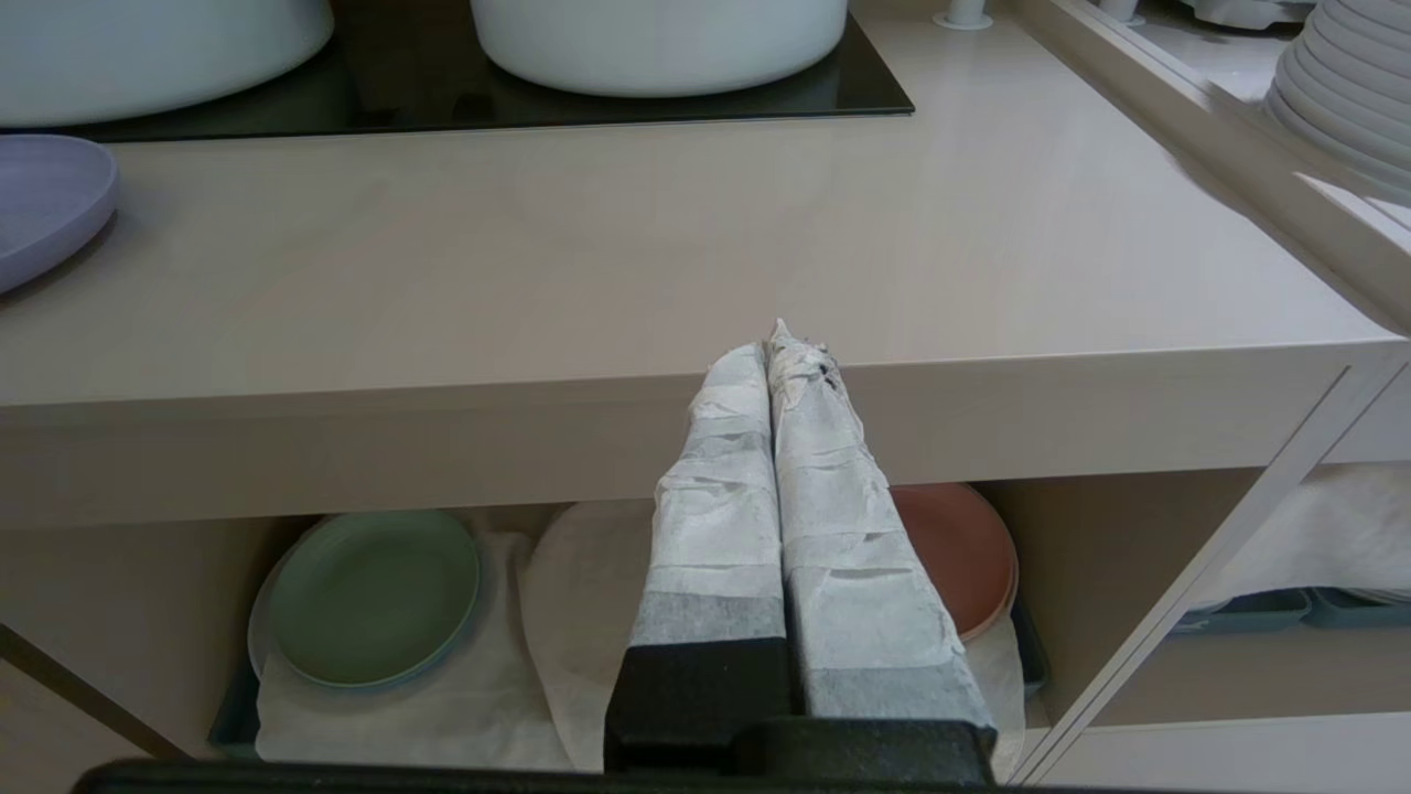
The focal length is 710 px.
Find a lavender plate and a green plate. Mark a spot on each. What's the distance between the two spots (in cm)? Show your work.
Lavender plate: at (56, 169), depth ≈ 41.8 cm
Green plate: at (379, 577), depth ≈ 71.5 cm
Gap in the image plane ≈ 32.1 cm
Depth gap = 71.5 − 41.8 = 29.7 cm
Distance = √(gap in the image plane² + depth gap²) = √(32.1² + 29.7²) = 43.7 cm
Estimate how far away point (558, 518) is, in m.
0.751
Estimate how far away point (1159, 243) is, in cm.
37.6
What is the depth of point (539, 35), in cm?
51.1
